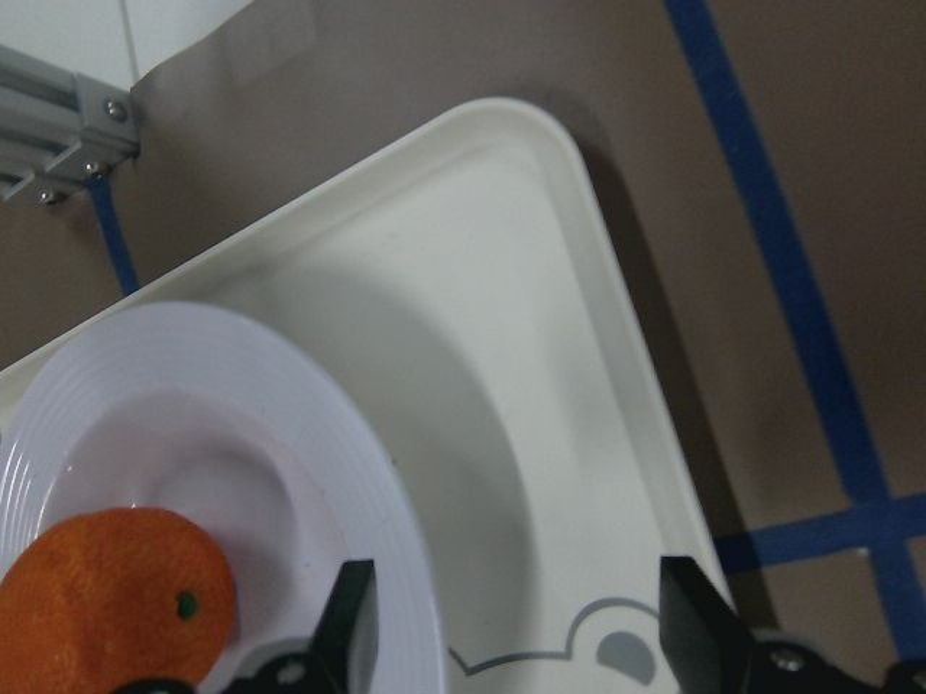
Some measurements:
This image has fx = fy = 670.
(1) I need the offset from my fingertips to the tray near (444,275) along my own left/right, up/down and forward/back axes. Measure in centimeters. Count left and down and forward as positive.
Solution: [2, -7, 7]
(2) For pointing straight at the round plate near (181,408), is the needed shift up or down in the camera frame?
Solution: up
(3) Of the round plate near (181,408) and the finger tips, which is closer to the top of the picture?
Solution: The round plate near (181,408)
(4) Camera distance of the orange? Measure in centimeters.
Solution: 21
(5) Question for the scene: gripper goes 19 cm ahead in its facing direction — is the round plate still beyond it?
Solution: No
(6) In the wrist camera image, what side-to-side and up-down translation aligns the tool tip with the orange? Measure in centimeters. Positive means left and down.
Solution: [12, 2]
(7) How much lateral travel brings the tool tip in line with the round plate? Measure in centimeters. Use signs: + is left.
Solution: 11
